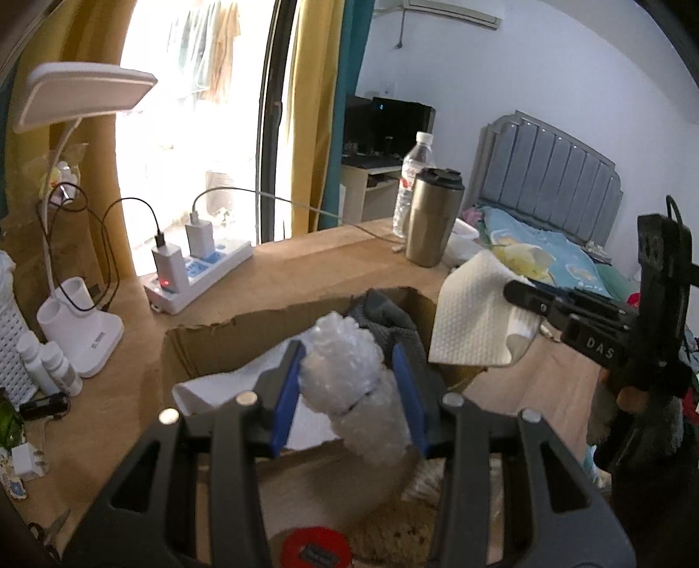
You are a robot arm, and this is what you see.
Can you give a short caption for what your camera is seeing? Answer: Gripper holding bubble wrap over a box
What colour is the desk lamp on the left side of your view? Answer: The desk lamp is white.
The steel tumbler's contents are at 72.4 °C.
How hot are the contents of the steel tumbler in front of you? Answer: The tumbler's contents are at 72.4 °C.
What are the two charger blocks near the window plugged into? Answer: A power strip
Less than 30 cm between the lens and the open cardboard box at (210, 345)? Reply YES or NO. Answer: YES
